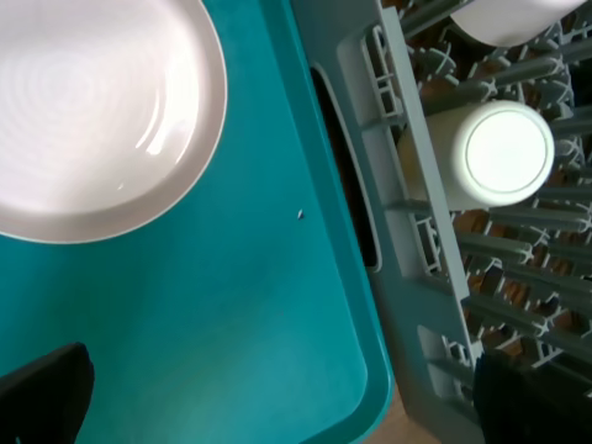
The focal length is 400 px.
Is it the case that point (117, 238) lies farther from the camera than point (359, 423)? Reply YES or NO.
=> NO.
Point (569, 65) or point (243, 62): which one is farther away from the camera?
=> point (569, 65)
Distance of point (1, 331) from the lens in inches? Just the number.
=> 9
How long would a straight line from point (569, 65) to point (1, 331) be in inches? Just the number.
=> 18
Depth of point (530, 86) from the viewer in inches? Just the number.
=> 13
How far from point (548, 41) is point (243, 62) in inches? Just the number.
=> 9
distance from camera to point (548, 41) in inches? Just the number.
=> 12
